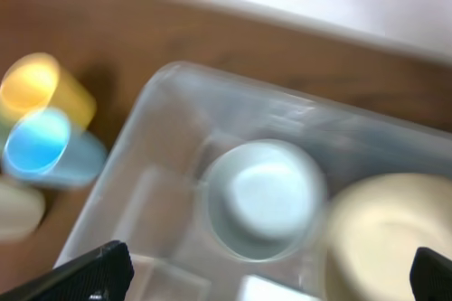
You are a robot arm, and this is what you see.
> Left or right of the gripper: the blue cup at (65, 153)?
Left, no doubt.
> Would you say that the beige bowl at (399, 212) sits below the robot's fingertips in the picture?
No.
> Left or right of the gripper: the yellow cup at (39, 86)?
Left, no doubt.
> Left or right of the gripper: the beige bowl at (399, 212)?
Right, no doubt.
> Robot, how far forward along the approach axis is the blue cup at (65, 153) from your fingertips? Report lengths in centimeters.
21.5 cm along the approach axis.
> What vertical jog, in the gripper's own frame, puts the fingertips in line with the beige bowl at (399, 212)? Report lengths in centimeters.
Move 7.6 cm down.
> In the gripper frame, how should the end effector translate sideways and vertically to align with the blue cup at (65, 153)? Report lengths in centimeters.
Move 21.8 cm left and 5.1 cm down.
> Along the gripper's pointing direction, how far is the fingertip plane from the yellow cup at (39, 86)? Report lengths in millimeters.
308 mm.
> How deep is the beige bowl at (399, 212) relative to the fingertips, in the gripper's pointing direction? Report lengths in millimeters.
143 mm along the approach axis.
